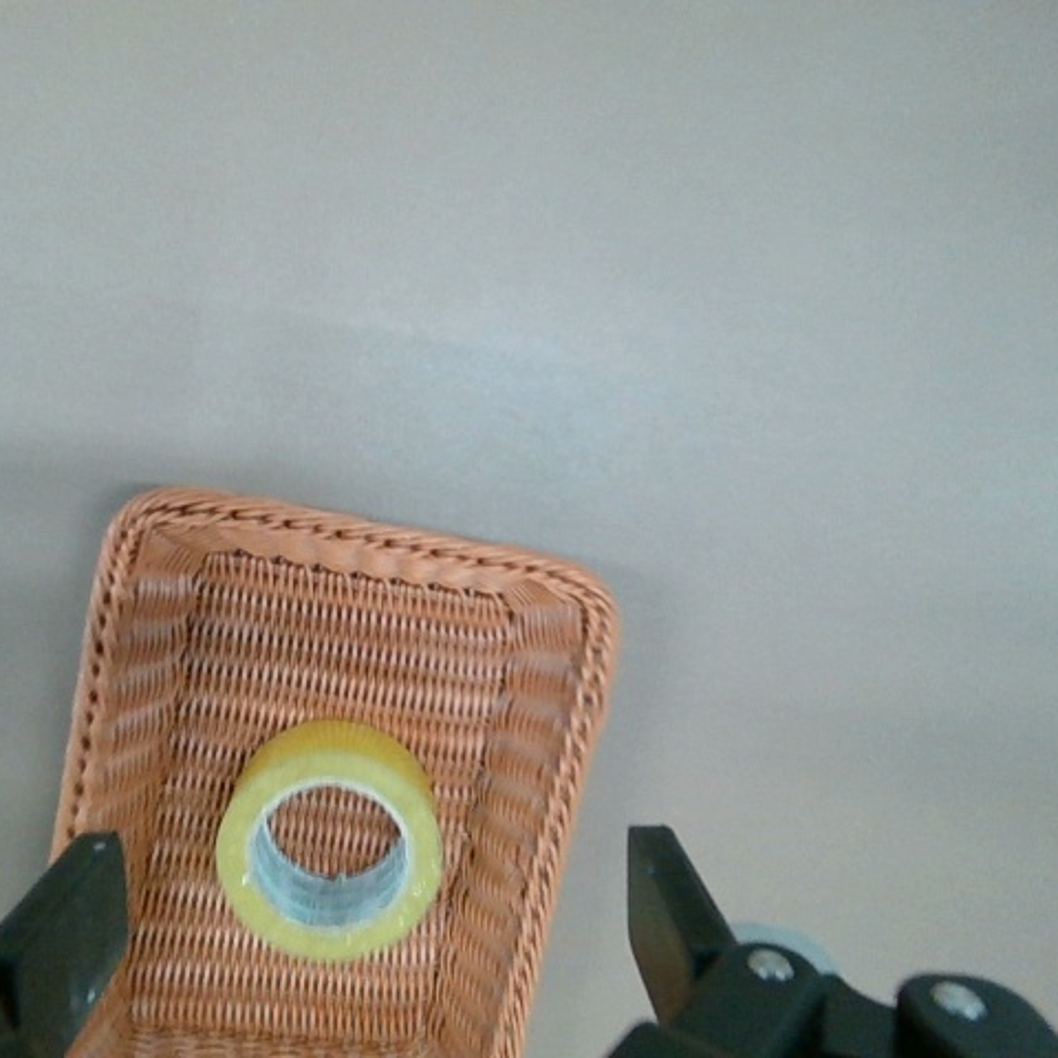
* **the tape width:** 11 centimetres
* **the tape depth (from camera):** 43 centimetres
